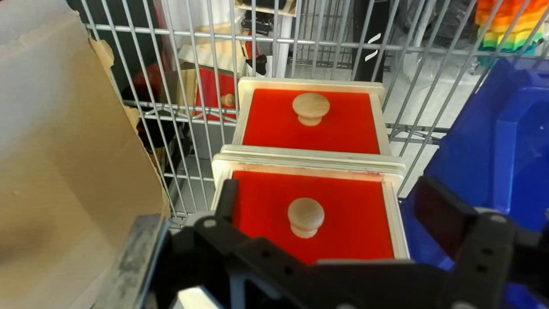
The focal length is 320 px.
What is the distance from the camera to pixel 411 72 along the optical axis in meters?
0.81

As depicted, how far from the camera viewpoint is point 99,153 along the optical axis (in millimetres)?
372

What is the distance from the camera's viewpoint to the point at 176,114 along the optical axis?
40.7 cm

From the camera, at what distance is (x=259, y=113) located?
310 mm

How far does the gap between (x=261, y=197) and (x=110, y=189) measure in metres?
0.25

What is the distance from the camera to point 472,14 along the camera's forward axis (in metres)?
0.69

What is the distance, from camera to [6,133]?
0.28 metres

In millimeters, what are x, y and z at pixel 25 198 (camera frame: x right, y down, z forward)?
(-241, 42, 312)

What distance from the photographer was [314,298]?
7.5 cm

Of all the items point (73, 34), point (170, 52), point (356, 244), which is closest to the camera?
point (356, 244)

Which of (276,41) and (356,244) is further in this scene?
(276,41)

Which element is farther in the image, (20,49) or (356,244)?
(20,49)

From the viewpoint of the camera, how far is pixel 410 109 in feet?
2.87

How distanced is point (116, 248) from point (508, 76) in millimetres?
481

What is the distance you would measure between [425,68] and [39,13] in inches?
31.03

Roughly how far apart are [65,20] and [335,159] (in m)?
0.28

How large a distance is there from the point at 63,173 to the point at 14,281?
4.68 inches

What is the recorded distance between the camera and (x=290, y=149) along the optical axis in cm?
26.4

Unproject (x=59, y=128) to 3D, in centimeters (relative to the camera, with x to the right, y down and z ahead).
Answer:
(-21.4, -2.6, 32.2)

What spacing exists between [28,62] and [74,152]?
0.10 metres

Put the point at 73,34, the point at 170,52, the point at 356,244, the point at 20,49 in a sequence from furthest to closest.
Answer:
the point at 170,52, the point at 73,34, the point at 20,49, the point at 356,244

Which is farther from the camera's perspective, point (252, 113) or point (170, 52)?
point (170, 52)

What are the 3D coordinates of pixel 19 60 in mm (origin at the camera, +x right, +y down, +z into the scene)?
(-217, -80, 273)
